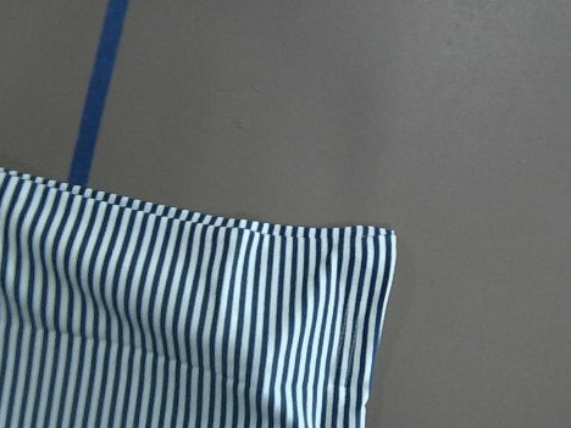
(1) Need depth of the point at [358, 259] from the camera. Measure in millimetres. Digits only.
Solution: 286
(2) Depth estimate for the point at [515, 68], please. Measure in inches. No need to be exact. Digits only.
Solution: 12
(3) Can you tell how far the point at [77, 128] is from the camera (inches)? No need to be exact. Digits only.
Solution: 11
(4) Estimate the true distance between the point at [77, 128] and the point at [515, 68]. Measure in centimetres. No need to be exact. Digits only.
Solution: 23
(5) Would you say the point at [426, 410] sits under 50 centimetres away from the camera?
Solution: yes
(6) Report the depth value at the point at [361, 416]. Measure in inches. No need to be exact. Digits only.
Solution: 11
